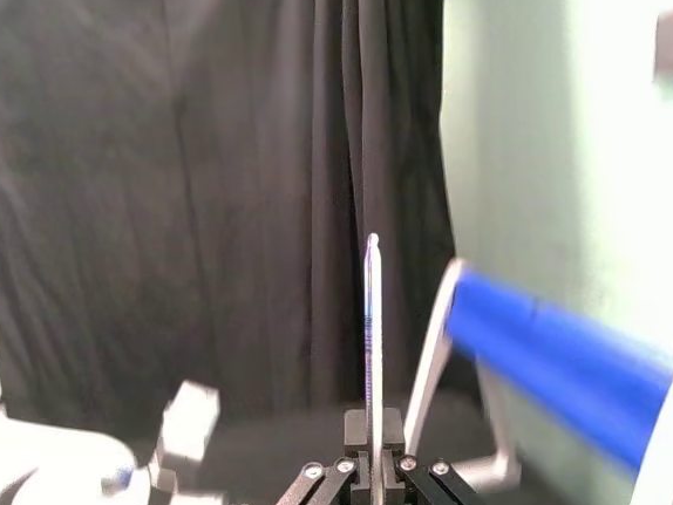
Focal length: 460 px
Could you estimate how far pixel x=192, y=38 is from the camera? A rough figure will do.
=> 114 centimetres from the camera.
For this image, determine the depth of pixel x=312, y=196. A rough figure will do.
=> Roughly 105 centimetres from the viewpoint.
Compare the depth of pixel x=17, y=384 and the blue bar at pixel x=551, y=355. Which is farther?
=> Pixel x=17, y=384.
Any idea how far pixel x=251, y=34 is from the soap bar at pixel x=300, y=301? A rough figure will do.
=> I don't see the soap bar anywhere in the frame.
